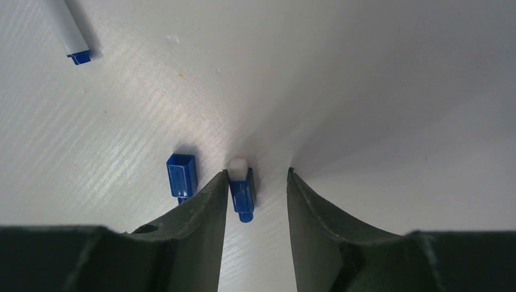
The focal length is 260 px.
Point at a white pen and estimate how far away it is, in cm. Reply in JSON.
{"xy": [69, 34], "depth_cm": 11.8}
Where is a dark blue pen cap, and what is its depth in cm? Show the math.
Pixel: (181, 168)
Opposite edges: (169, 179), (197, 176)
Size in the image = √((197 - 169)² + (179 - 176)²) = 28 px
Actual size ≈ 1.6 cm
Distance from the camera = focal length × actual size / size in the image = 260 × 1.6 / 28 = 14.9 cm
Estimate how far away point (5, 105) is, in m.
0.146
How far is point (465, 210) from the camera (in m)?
0.155
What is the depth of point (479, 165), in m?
0.139
